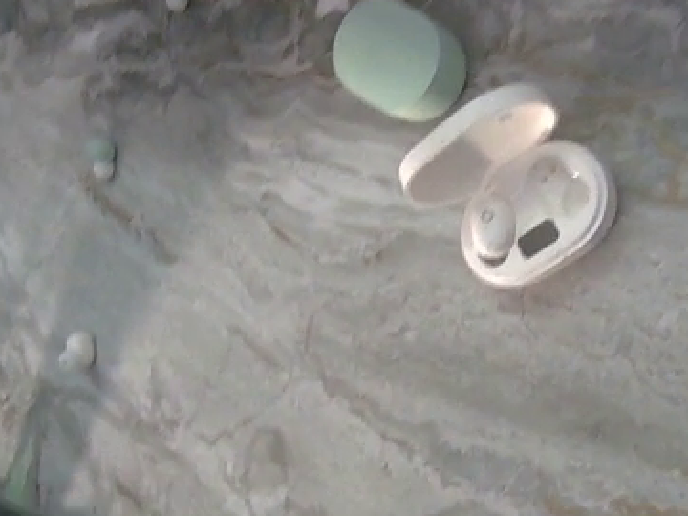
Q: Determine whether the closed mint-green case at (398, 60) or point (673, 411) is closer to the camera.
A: The closer one is point (673, 411).
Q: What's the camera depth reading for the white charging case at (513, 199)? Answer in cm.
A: It's about 26.0cm away.
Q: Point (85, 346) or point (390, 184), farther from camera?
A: It's point (85, 346).
